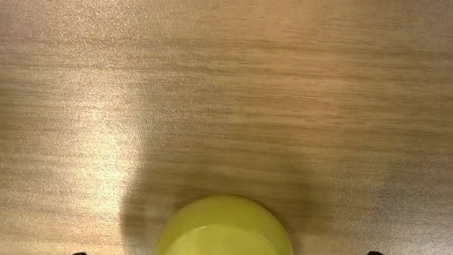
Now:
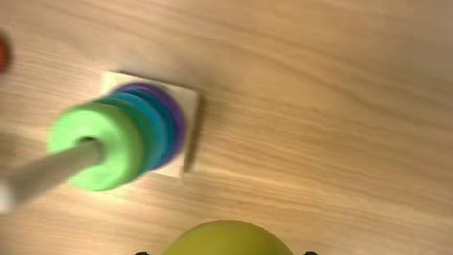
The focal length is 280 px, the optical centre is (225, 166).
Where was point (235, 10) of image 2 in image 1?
out of view
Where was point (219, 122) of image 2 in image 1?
[11, 131]
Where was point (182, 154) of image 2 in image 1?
out of view
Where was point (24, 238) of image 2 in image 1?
out of view
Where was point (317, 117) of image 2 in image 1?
[271, 60]
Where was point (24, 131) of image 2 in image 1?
out of view
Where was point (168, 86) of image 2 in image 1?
out of view
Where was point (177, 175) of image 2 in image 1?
out of view
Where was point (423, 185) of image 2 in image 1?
out of view
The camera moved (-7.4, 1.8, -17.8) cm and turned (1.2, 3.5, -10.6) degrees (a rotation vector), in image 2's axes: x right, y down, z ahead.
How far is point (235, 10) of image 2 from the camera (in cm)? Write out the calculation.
Same point in image 1: out of view, so can't triangulate
Depth ≈ 24.5 cm
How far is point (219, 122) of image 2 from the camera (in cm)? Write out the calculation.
Same point in image 1: (11, 131)
Lens distortion: small
Without the rotation = (11, 131) rotated by (-1.2, -3.5, 10.6) degrees = (-6, 93)
Disparity in x = -6 - 219 = -225 px
Pixels from centre = -6 - 225 = -231 px
Depth = (focal length * move right - pixels from centre * move ahead) / disparity = (280 * (-7.4) - (-231) * (-17.8)) / (-225) = (-2072 - 4111.8) / (-225) = -6183.8 / (-225) = 27.5 cm
